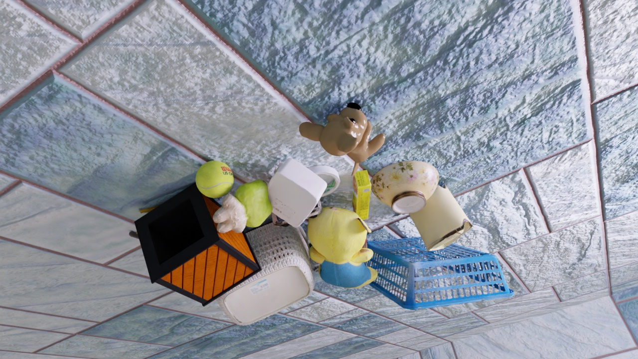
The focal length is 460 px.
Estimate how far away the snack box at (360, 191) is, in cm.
97.4
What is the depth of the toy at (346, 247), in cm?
100.3
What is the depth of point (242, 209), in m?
0.786
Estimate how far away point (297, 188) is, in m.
0.822
